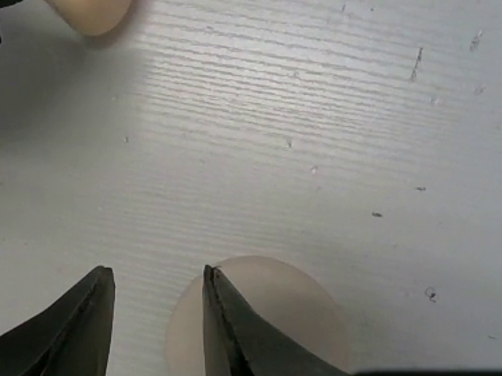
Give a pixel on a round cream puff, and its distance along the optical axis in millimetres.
(287, 309), 243 millimeters
